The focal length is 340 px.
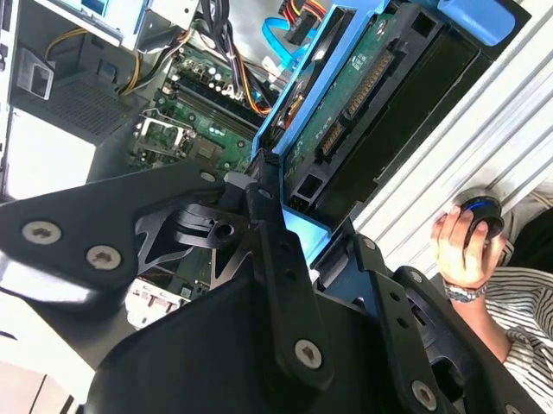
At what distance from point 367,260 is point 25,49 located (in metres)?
0.334

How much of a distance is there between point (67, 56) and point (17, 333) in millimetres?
448

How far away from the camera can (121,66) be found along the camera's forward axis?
0.435 m

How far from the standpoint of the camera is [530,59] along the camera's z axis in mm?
416

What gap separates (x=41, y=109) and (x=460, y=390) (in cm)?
39.5

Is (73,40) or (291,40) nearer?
(291,40)

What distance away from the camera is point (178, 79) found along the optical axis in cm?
41.7

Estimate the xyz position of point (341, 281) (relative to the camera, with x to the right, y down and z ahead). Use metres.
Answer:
(0.023, 0.026, 0.118)

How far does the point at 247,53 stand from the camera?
0.425 metres

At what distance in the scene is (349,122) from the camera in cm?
11.6

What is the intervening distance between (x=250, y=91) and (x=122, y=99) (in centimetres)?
16.8

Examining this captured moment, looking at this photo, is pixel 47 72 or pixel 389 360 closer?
pixel 389 360

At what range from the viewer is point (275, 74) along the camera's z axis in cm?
38.0

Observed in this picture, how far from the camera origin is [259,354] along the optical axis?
66 millimetres

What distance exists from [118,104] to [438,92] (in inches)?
15.73

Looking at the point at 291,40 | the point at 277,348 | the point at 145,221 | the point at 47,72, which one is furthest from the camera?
the point at 47,72

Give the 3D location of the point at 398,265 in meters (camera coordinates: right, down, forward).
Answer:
(0.219, 0.106, 0.606)

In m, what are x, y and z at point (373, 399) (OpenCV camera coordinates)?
(0.020, 0.039, 0.068)

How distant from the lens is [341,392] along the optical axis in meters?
0.066

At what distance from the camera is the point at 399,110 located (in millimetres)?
111

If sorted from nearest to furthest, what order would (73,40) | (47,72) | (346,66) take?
(346,66)
(47,72)
(73,40)

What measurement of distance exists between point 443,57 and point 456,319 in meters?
0.080

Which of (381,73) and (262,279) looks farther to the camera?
(381,73)
